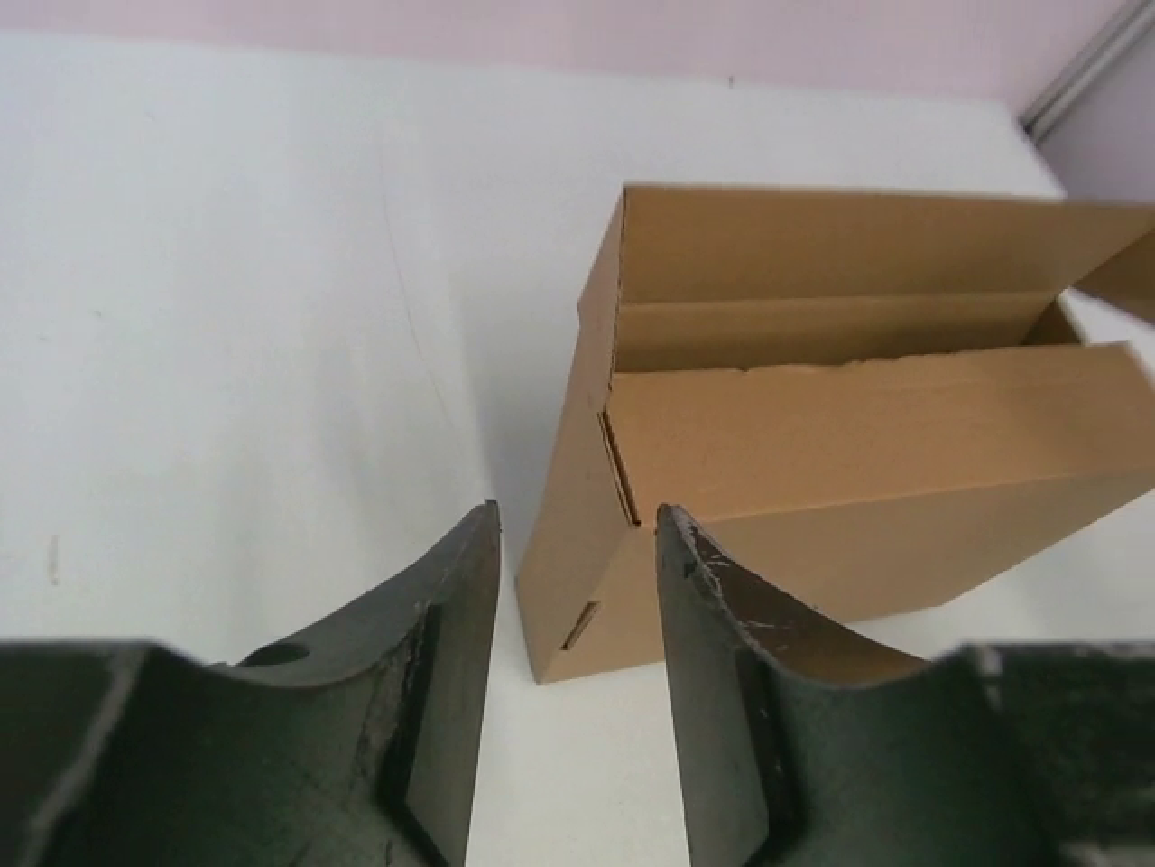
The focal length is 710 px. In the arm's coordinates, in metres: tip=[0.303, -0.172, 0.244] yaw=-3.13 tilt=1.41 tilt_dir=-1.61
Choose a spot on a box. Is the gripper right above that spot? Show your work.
Box: pixel (852, 378)
Spot straight below the gripper: (461, 711)
Offset right in the image ≈ 0.132 m
Offset up in the image ≈ 0.103 m
Image right, in the arm's axes = (cos(yaw), sin(yaw)) = (cos(-3.13), sin(-3.13)) = (-1.000, -0.012)
Image up, in the arm's axes = (-sin(yaw), cos(yaw)) = (0.012, -1.000)
Move = offset right × image right + offset up × image up = 0.132 × (-1.000, -0.012) + 0.103 × (0.012, -1.000) = (-0.131, -0.105) m
Target = tip + move = (0.303, -0.172) + (-0.131, -0.105) = (0.172, -0.277) m
Distance to move = √((-0.131)² + (-0.105)²) = 0.168 m
Lined up (within 0.02 m)? 0.168 ≥ 0.02, so no
